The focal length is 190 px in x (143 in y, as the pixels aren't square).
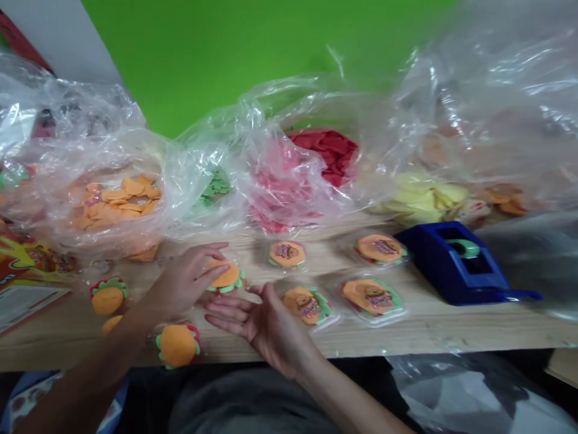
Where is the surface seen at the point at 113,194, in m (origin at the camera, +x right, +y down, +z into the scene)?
(-0.473, -0.087, 0.393)

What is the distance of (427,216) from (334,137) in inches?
11.39

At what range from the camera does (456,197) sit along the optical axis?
486 mm

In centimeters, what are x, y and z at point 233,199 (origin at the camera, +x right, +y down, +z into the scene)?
(-10.1, -4.5, 35.5)

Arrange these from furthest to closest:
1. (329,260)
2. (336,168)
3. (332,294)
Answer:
(336,168) > (329,260) > (332,294)

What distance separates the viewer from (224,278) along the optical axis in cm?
25.7

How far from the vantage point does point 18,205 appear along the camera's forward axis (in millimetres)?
226

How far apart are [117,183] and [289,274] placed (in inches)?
22.77

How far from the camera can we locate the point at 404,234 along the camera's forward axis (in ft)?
1.51

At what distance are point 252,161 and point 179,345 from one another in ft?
1.34

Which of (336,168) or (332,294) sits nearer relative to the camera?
(332,294)

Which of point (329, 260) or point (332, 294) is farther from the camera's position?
point (329, 260)

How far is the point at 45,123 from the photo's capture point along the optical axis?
14.73 inches

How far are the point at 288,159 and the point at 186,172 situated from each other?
17.0 centimetres

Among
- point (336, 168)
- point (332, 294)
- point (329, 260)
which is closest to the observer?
point (332, 294)

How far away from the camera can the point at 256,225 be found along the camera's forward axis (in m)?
0.40

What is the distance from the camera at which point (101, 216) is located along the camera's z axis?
0.35 meters

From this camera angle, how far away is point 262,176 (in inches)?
14.62

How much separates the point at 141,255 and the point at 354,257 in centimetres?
41.3

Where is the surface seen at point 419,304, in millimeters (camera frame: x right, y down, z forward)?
(184, 180, 405)

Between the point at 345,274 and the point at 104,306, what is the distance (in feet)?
1.41

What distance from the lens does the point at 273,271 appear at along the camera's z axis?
377mm
